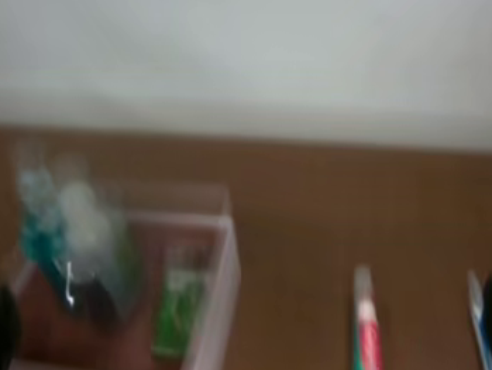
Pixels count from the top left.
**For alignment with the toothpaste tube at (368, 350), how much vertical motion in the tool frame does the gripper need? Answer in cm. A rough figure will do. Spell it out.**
twenty-seven centimetres down

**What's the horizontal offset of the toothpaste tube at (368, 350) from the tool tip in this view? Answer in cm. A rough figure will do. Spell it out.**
twelve centimetres to the right

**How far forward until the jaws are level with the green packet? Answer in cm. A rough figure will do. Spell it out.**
thirty-one centimetres

